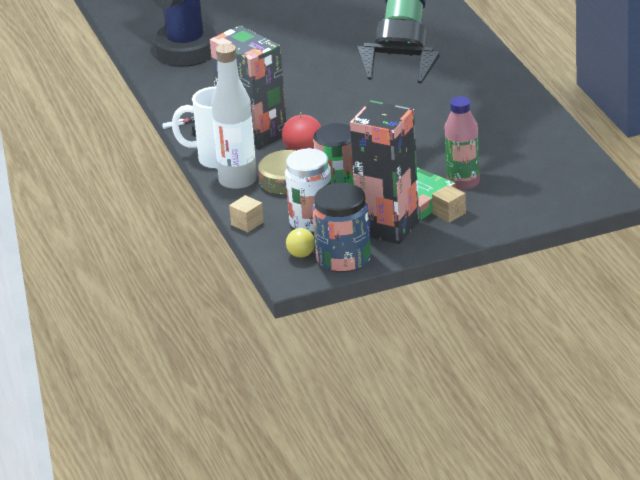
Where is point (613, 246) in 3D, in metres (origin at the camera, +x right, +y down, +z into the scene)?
(0.627, 0.014, 5.367)

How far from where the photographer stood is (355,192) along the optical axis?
365.6 centimetres

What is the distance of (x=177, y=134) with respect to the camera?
395.5 cm

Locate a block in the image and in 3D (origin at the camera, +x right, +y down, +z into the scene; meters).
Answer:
(246,213), at (-0.110, -0.040, 3.773)

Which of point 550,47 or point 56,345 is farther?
point 550,47

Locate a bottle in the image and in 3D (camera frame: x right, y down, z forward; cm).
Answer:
(232, 123), at (-13.3, -17.8, 383.5)

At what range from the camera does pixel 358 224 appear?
364.2 cm

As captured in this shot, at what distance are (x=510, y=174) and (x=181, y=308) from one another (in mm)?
1528

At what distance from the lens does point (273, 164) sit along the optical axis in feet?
12.74

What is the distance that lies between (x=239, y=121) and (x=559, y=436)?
4.187ft

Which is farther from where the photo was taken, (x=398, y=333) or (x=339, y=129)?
(x=398, y=333)

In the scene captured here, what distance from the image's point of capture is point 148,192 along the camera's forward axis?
5.67 m

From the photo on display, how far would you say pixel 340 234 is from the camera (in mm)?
3640

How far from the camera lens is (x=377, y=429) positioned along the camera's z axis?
4.88m

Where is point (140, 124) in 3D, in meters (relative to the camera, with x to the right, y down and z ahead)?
(-0.423, -0.272, 5.931)

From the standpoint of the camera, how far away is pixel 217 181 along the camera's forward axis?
12.858ft

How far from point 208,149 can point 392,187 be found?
1.256 ft

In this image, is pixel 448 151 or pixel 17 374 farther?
pixel 448 151

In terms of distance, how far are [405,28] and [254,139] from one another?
1.050ft
